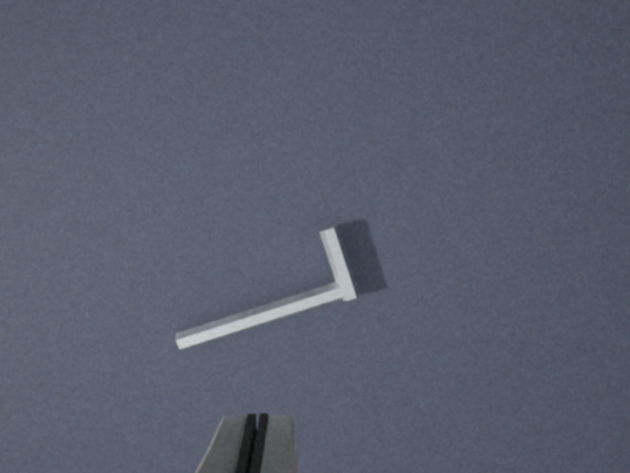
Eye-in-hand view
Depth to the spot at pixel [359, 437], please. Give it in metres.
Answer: approximately 0.216 meters
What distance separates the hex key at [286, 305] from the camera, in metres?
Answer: approximately 0.201 meters
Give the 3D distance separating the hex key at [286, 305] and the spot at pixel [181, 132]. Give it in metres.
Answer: approximately 0.073 meters
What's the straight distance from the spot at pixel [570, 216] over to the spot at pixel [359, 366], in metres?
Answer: approximately 0.095 meters
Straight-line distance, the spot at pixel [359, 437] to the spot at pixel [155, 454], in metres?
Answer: approximately 0.081 meters
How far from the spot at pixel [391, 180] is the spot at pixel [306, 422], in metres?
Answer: approximately 0.099 meters
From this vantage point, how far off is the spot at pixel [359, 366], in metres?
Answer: approximately 0.212 meters
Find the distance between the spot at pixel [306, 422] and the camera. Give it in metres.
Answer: approximately 0.215 meters
